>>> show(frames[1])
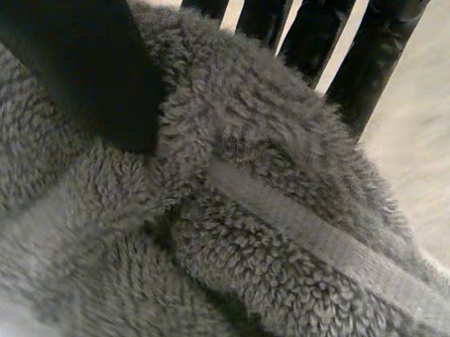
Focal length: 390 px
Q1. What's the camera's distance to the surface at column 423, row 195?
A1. 52.4 centimeters

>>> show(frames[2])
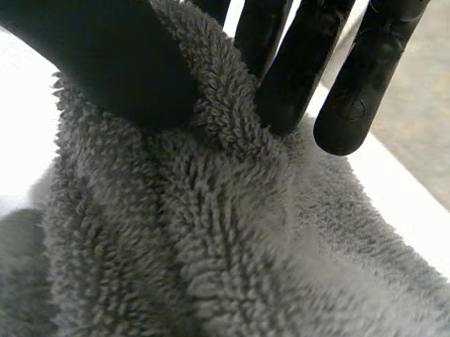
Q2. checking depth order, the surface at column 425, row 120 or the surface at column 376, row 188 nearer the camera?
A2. The surface at column 376, row 188

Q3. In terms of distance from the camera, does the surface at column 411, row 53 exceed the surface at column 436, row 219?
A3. Yes

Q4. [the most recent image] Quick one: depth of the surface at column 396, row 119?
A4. 74.4 centimeters

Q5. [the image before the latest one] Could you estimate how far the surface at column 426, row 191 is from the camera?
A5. 52.1 centimeters

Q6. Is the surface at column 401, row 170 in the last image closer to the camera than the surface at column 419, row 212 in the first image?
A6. No

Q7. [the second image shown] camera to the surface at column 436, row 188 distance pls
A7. 66.9 centimeters

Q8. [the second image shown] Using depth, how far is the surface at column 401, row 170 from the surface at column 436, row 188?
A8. 6.4 centimeters

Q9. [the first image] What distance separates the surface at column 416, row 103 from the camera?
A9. 51.9 centimeters

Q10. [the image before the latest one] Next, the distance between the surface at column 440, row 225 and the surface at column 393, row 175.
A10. 8.6 centimeters

